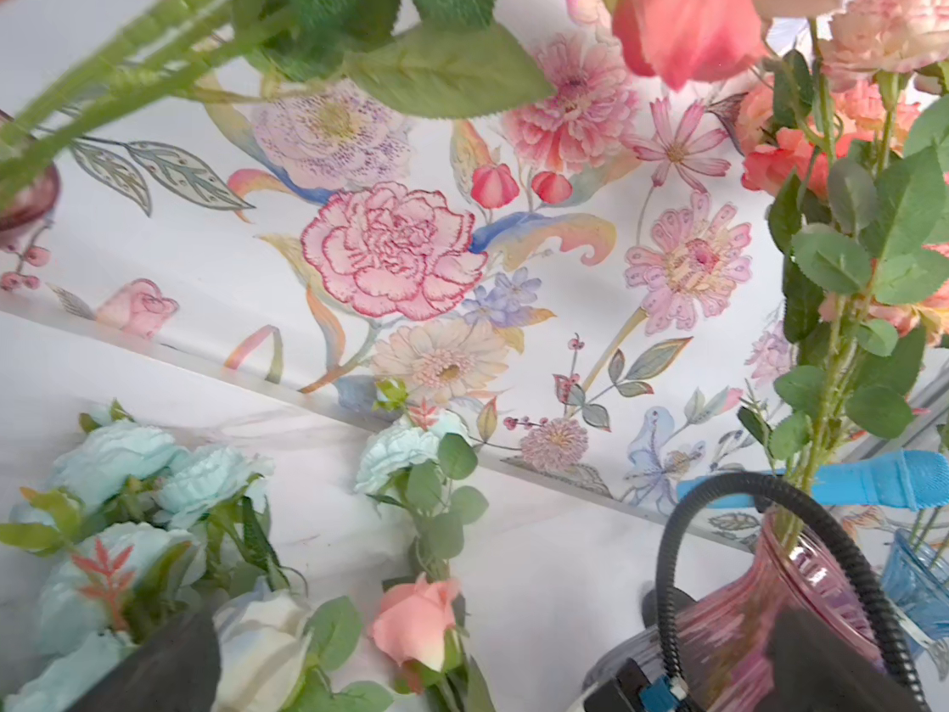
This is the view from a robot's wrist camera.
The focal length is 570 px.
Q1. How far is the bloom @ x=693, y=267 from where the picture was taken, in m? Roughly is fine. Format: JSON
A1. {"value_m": 0.59}

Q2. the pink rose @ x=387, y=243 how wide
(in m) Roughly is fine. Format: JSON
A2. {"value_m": 0.14}

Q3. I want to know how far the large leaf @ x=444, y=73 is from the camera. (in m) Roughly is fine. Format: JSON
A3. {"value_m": 0.17}

